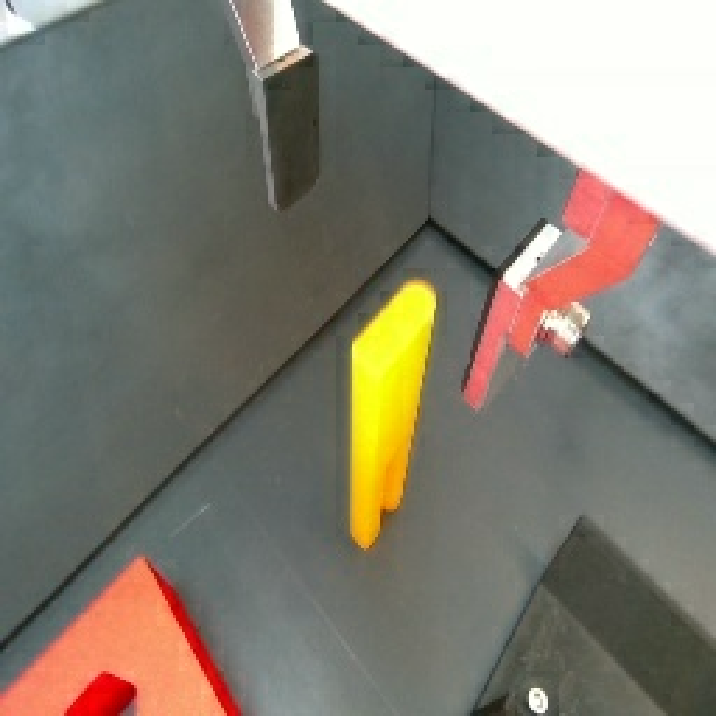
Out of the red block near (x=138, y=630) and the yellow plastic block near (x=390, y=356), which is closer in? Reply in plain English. Checking the red block near (x=138, y=630) against the yellow plastic block near (x=390, y=356), the one with less depth is the yellow plastic block.
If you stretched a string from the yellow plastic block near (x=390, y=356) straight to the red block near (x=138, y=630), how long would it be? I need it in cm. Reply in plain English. Straight-line distance, the yellow plastic block near (x=390, y=356) to the red block near (x=138, y=630): 16.4 cm.
